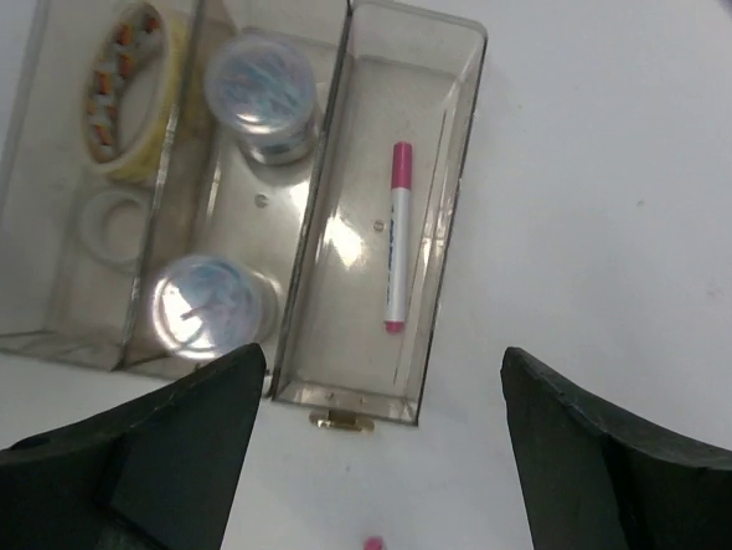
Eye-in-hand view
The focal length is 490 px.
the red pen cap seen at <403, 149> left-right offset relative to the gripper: 7 mm to the right
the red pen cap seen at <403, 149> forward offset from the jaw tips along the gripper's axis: 182 mm
